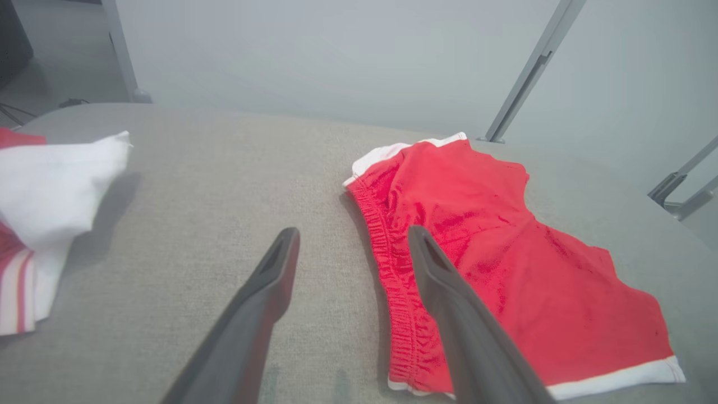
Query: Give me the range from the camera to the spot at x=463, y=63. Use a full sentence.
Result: The estimated depth of the spot at x=463, y=63 from the camera is 701mm.
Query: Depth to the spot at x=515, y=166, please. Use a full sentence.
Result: The spot at x=515, y=166 is at a depth of 409mm.
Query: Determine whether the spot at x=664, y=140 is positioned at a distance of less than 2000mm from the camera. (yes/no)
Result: Yes.
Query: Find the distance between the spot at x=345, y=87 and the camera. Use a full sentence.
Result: In camera coordinates, the spot at x=345, y=87 has a depth of 708mm.
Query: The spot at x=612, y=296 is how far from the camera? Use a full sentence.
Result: Seen from the camera, the spot at x=612, y=296 lies at a depth of 268mm.
